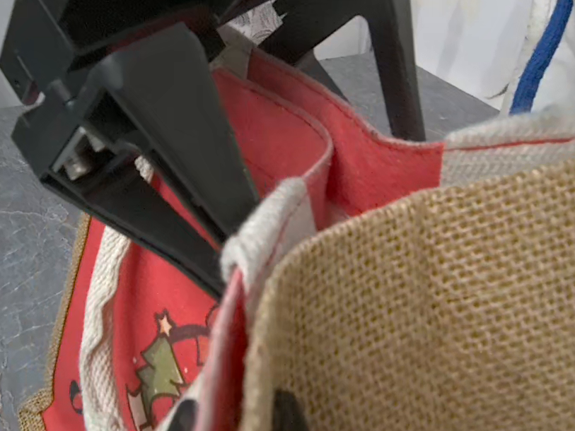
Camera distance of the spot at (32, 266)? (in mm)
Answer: 393 millimeters
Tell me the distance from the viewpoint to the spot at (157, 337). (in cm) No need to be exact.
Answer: 16 centimeters
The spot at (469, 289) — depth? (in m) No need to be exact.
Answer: 0.11 meters
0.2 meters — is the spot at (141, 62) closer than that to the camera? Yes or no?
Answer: yes
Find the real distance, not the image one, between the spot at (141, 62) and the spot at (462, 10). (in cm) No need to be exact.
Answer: 77 centimeters
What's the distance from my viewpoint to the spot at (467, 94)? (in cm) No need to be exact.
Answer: 74 centimeters
